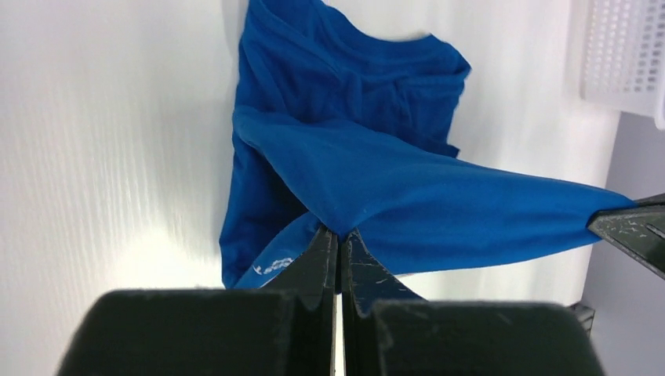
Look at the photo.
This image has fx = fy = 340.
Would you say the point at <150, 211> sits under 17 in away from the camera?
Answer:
Yes.
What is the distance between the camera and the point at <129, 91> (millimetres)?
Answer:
224 mm.
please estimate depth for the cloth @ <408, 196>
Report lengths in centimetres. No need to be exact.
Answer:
16 cm.
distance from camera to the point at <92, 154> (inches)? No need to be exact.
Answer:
9 in.
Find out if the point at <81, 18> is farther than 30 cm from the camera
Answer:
No.
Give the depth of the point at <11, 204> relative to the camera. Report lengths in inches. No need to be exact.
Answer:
8 in.
